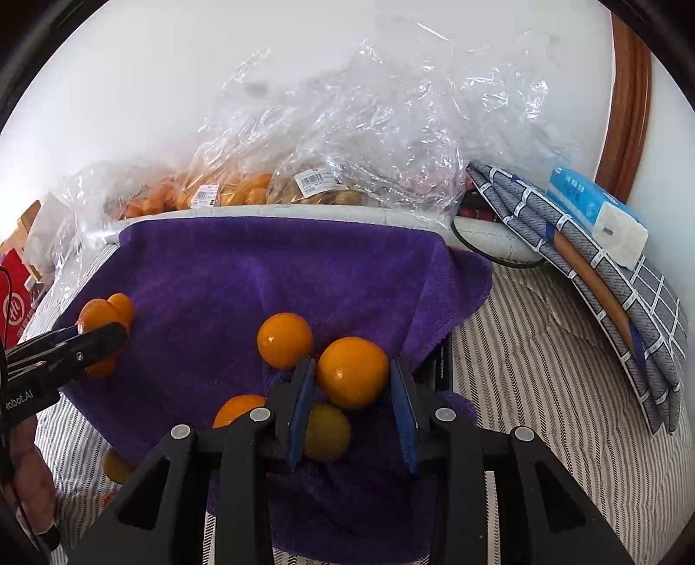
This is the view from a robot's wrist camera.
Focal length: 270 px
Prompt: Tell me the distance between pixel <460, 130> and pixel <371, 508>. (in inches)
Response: In the real scene, pixel <460, 130> and pixel <371, 508> are separated by 10.4 inches, point to point.

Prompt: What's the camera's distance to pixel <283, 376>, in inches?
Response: The image puts pixel <283, 376> at a depth of 5.7 inches.

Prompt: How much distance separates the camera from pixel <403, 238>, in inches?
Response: In this image, the depth of pixel <403, 238> is roughly 7.9 inches.

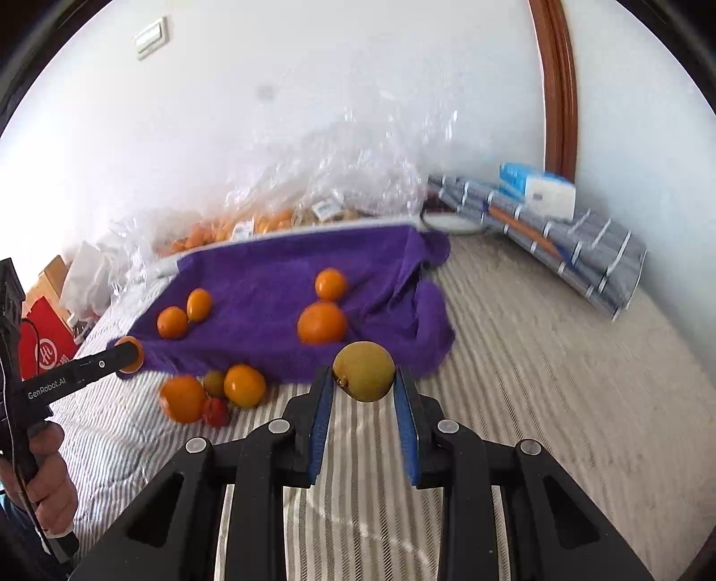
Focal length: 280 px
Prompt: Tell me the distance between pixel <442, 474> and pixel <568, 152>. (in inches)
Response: In the real scene, pixel <442, 474> and pixel <568, 152> are separated by 25.3 inches, point to point.

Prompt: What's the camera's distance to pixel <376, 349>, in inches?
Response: The image puts pixel <376, 349> at a depth of 4.8 inches.

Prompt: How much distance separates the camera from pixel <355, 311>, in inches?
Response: In this image, the depth of pixel <355, 311> is roughly 10.2 inches.

